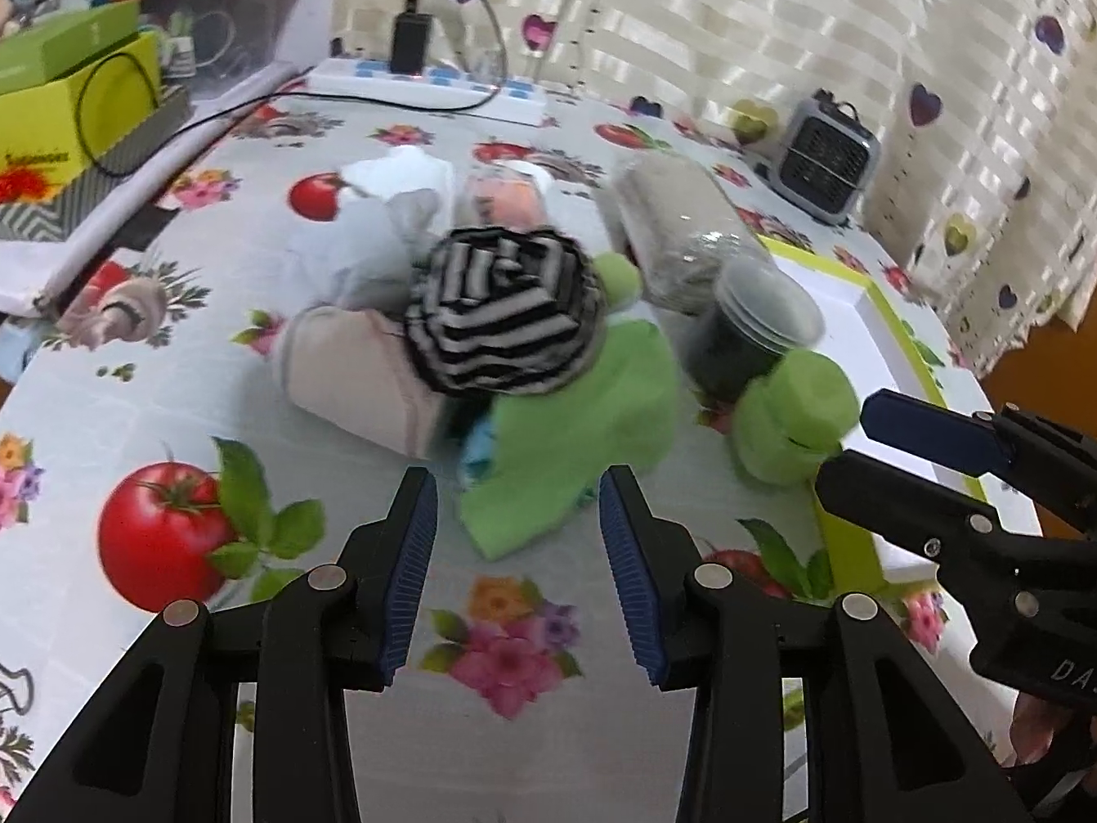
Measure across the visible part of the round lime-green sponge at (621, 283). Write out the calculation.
Physical span ≈ 2.8 cm
Endpoints: (610, 252), (629, 303)
Apparent span = √((629 - 610)² + (303 - 252)²) = 54 px
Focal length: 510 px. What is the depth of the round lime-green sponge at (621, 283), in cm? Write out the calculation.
Depth = focal length × physical span / apparent span = 510 × 2.8 / 54 = 26.4 cm
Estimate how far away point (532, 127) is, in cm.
48.6
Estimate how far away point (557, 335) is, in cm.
16.2
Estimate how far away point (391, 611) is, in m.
0.074
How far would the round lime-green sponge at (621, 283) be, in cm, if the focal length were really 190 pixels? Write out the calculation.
Depth = focal length × physical span / apparent span = 190 × 2.8 / 54 = 9.9 cm
